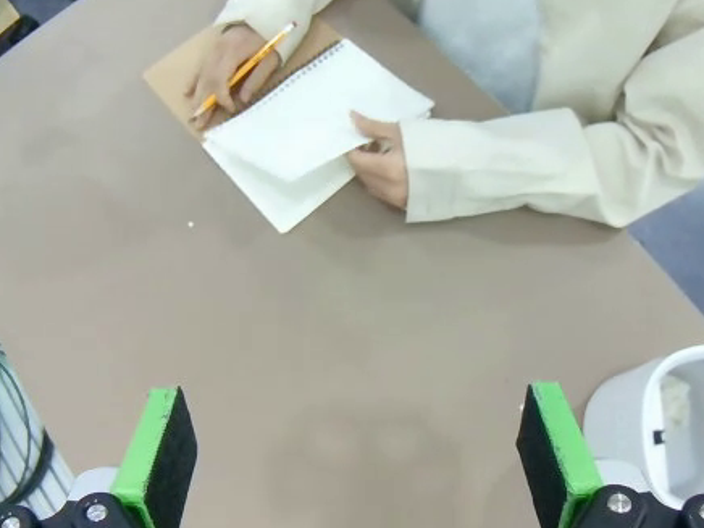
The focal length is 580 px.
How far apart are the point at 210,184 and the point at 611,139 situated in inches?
16.00

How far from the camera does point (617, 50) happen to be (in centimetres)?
48.5

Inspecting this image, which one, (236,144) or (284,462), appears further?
(236,144)

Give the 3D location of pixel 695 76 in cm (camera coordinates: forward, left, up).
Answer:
(45.0, -30.9, 17.2)

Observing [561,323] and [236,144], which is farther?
[236,144]

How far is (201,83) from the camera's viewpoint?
608 millimetres

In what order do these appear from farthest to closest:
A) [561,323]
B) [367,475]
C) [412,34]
[412,34]
[561,323]
[367,475]

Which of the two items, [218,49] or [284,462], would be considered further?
[218,49]

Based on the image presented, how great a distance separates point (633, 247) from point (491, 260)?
0.158 meters

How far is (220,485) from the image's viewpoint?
505mm

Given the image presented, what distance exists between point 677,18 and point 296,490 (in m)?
0.549

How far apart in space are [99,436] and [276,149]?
34.5cm

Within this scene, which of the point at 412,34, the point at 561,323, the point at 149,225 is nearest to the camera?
the point at 561,323

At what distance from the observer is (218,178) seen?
1.979 feet

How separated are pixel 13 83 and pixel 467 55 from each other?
23.00 inches

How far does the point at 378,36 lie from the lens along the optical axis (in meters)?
0.658

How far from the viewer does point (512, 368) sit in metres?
0.530

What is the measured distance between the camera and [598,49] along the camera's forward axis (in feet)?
1.625

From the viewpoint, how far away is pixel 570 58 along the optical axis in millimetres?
522

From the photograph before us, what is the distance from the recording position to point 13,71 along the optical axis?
66.7 centimetres

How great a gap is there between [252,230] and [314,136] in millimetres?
121

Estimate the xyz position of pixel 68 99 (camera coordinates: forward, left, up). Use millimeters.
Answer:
(646, 352, 199)

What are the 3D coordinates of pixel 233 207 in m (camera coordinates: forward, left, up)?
(0.591, 0.122, 0.057)
